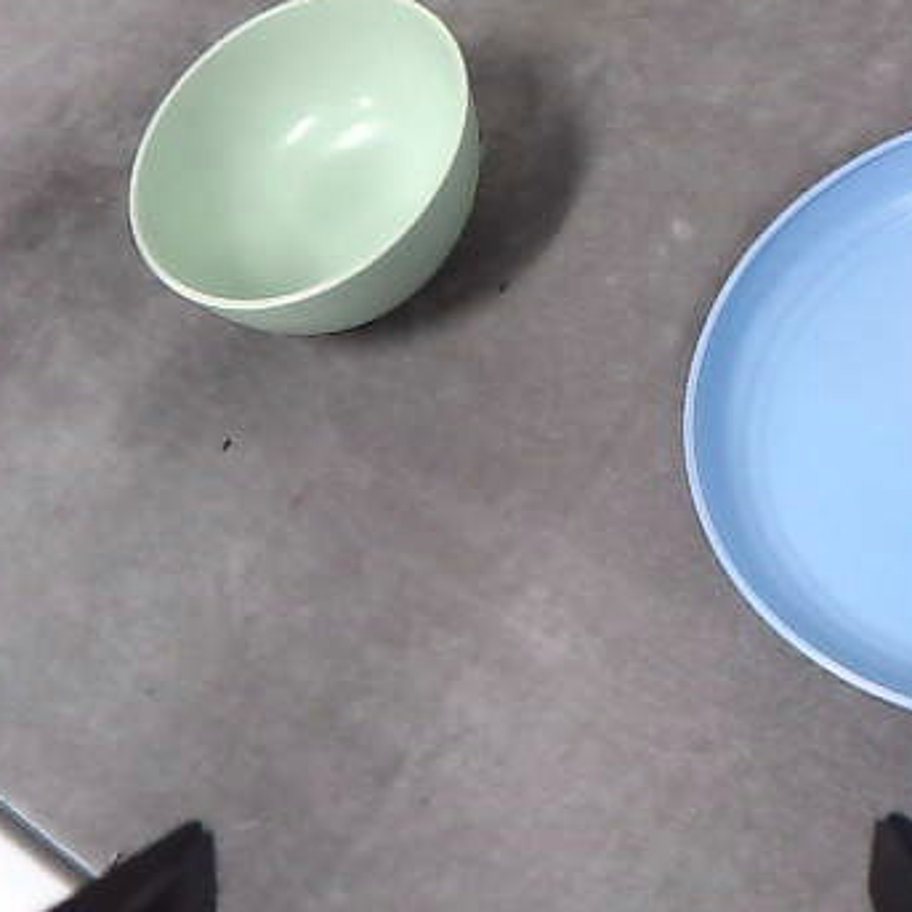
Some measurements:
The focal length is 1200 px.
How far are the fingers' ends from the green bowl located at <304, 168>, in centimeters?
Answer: 43 centimeters
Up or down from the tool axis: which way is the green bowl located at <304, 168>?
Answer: up
